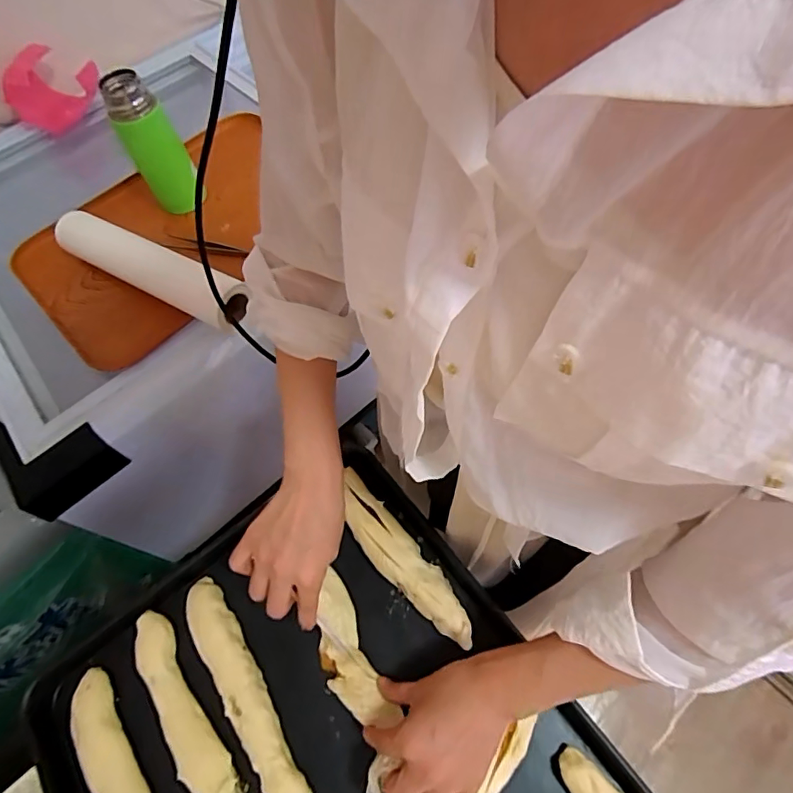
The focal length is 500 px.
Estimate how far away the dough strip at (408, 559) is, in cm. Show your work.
Endpoints: (345, 497), (472, 641)
Physical span ≈ 19.3 cm
Apparent span = √((472 - 345)² + (641 - 497)²) = 192 px
Distance from the camera = focal length · physical span / apparent span = 500 · 19.3 / 192 = 50.3 cm
